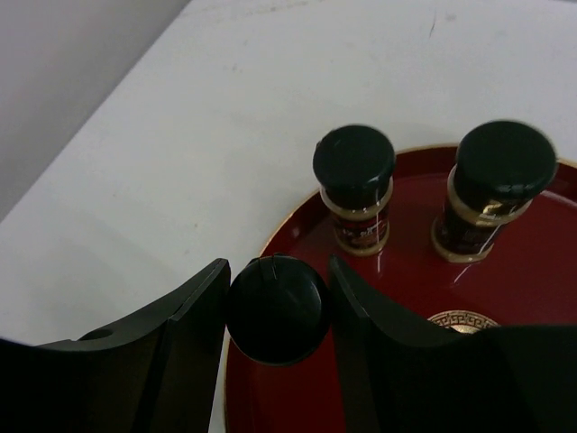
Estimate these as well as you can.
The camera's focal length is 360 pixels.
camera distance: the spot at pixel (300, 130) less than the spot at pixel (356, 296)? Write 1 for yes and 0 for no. 0
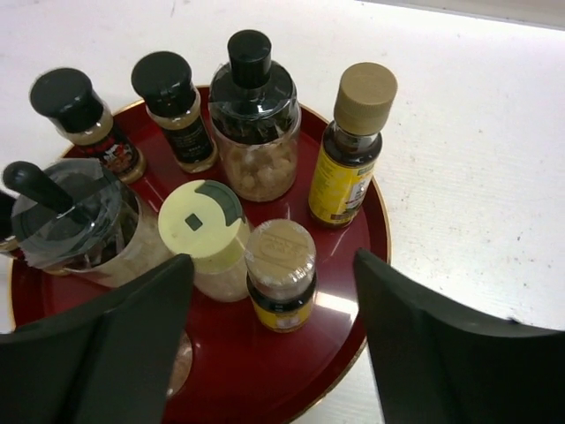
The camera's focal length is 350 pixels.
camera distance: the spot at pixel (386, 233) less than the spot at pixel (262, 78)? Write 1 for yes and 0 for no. 0
